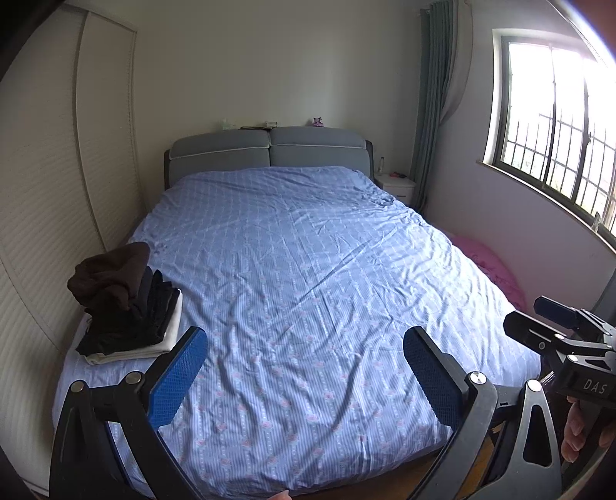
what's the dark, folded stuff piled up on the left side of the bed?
it's a stack of folded clothes or fabric.
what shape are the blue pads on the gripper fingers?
long with rounded ends
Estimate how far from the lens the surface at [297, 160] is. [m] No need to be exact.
~1.8 m
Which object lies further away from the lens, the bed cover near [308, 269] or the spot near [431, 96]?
The spot near [431, 96]
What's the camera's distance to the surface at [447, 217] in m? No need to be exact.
~2.0 m
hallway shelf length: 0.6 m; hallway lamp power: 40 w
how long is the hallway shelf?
0.6 m
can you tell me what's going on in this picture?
it's a bedroom with a big bed under a light blue cover, a folded pile on one side, a barred window on the right, and black gripper arms in the foreground.
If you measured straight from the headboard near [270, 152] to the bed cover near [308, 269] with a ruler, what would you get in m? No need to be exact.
~1.4 m
